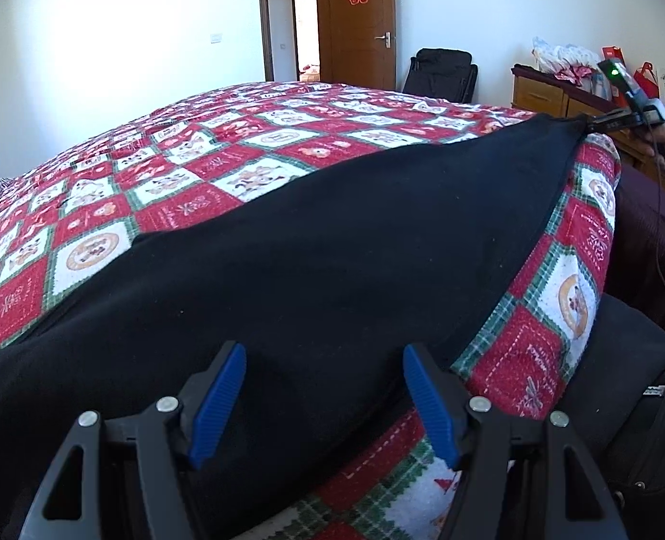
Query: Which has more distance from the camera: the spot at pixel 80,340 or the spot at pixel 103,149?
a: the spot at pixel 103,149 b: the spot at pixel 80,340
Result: a: the spot at pixel 103,149
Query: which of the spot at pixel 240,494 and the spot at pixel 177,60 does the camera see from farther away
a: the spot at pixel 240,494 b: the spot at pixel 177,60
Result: b: the spot at pixel 177,60
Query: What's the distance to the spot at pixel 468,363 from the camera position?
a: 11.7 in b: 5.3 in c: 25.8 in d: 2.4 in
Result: b: 5.3 in
